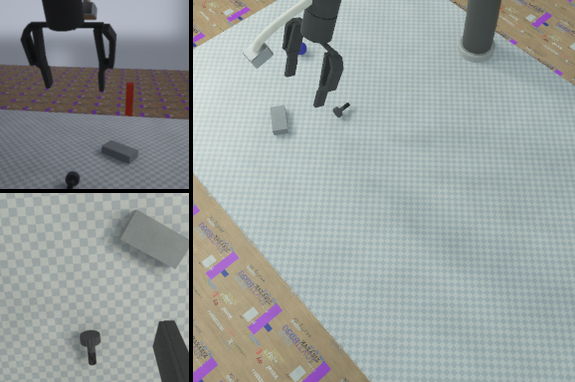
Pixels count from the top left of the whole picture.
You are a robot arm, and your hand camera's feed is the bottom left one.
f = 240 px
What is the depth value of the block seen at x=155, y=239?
approx. 25.0 cm

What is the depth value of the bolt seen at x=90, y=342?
approx. 27.2 cm

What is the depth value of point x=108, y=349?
approx. 30.1 cm

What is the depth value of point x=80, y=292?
approx. 28.0 cm

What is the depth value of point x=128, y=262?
approx. 27.2 cm

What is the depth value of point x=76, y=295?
approx. 28.1 cm

